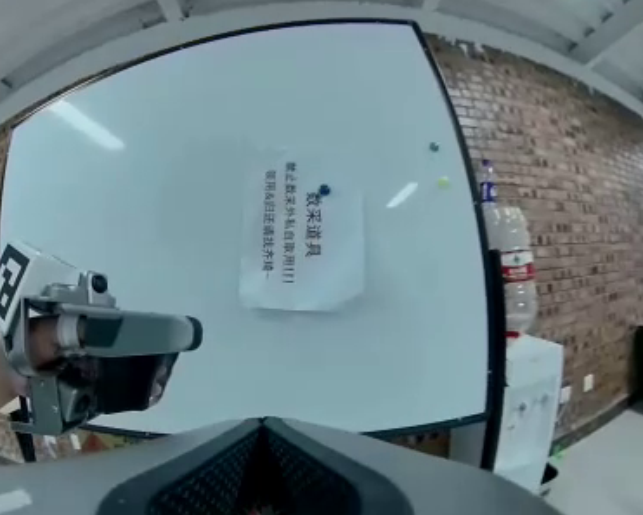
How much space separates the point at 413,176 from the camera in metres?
0.484

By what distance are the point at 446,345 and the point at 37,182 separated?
100.4 cm

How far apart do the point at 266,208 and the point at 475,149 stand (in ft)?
4.146

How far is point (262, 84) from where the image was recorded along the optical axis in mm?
493

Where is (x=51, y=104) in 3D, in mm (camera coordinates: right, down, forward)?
(-724, -472, 456)

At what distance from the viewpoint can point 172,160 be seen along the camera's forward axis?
18.02 inches

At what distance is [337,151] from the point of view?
0.480 metres

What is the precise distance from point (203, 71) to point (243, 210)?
35.3 cm

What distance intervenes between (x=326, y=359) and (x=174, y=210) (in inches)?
15.44

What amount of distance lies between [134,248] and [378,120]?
53.7cm

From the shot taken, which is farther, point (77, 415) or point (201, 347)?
point (201, 347)

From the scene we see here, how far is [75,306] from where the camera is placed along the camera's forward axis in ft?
0.424

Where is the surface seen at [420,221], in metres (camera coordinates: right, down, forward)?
(0.177, -0.066, 0.473)

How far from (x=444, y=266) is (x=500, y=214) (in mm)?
603

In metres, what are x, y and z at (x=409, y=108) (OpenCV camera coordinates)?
(0.185, -0.300, 0.506)

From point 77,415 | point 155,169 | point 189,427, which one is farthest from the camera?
point 155,169

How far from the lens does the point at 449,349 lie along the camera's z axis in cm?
44.6

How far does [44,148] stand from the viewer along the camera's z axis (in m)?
0.440

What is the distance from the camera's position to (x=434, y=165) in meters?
0.491

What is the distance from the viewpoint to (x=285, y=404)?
16.21 inches

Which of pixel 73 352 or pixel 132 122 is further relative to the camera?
pixel 132 122

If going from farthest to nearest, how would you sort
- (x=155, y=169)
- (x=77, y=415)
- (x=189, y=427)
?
(x=155, y=169)
(x=189, y=427)
(x=77, y=415)

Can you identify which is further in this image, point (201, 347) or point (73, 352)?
point (201, 347)
